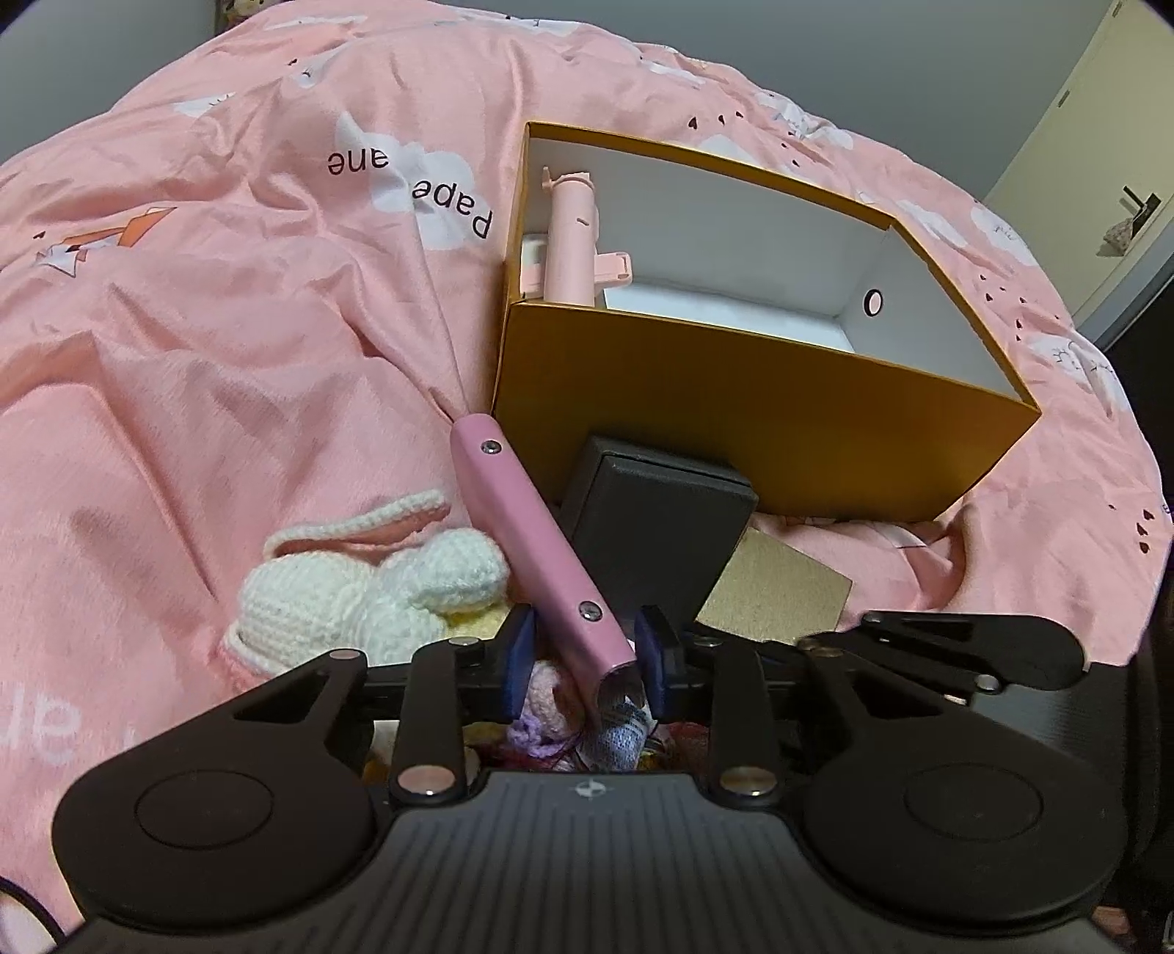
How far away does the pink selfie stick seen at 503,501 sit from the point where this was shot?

156 mm

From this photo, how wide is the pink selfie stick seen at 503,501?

18 mm

